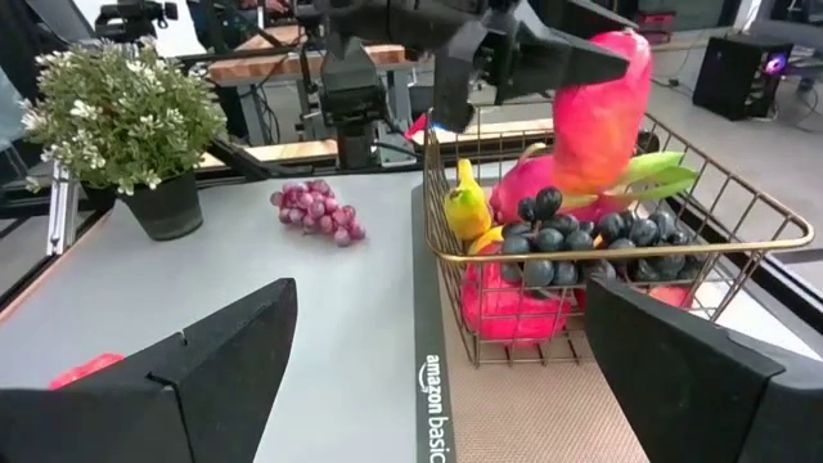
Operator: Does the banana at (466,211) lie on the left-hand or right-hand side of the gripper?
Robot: right
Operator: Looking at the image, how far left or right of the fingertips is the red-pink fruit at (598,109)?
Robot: right by 11.2 cm
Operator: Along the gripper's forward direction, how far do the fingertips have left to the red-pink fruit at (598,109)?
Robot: 18.3 cm
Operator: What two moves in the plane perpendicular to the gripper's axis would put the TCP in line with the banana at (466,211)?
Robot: right by 3.7 cm, down by 5.6 cm
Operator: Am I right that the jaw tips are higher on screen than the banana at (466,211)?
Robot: no
